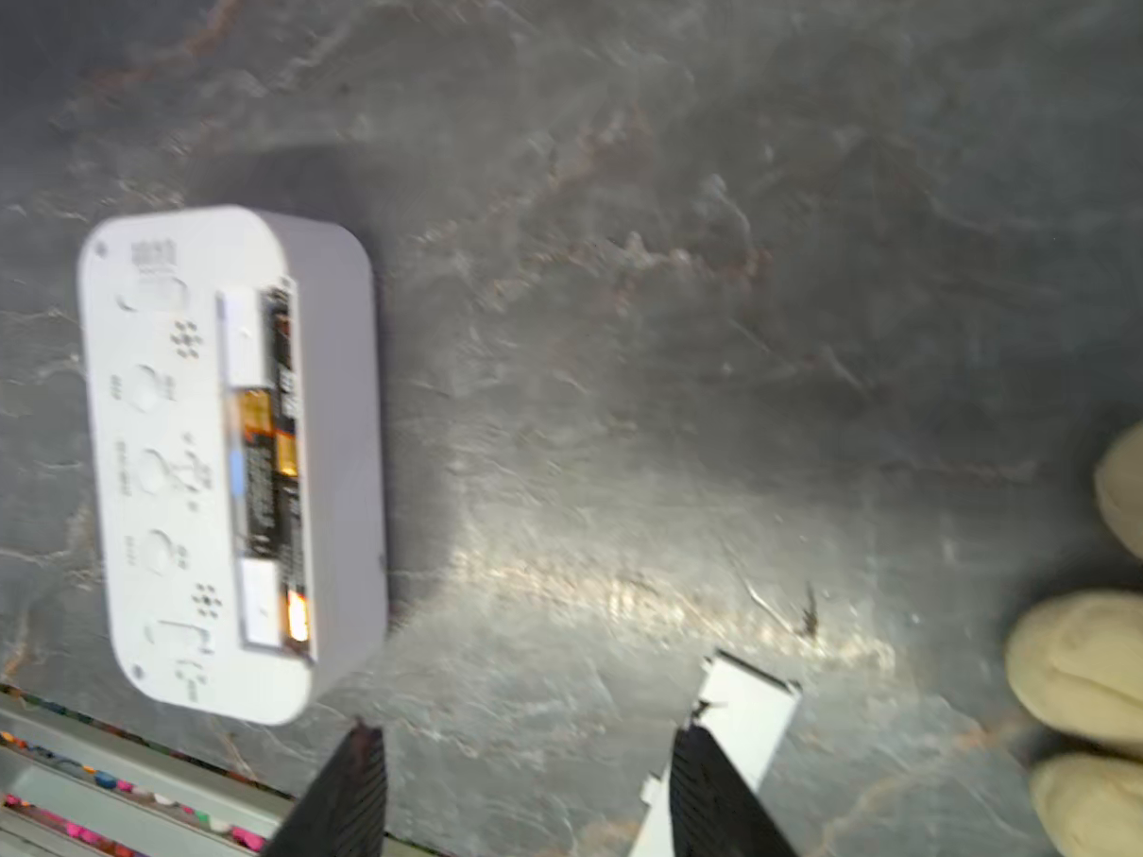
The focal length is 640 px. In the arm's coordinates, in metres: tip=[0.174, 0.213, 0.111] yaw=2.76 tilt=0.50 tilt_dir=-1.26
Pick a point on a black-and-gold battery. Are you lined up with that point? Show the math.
Black-and-gold battery: at (286, 464)
Where the gripper would land: (637, 561)
Gap right in the picture ≈ -0.087 m
Gap up in the picture ≈ 0.029 m
Picture right, in the arm's axes = (cos(yaw), sin(yaw)) = (cos(2.76), sin(2.76)) = (-0.928, 0.372)
Picture up, in the arm's axes = (-sin(yaw), cos(yaw)) = (-0.372, -0.928)
Move = gap right × picture right + gap up × picture up = -0.087 × (-0.928, 0.372) + 0.029 × (-0.372, -0.928) = (0.070, -0.059) m
Target = tip + move = (0.174, 0.213) + (0.070, -0.059) = (0.244, 0.154) m
Distance to move = √(0.070² + (-0.059)²) = 0.092 m
Lined up (within 0.02 m)? 0.092 ≥ 0.02, so no
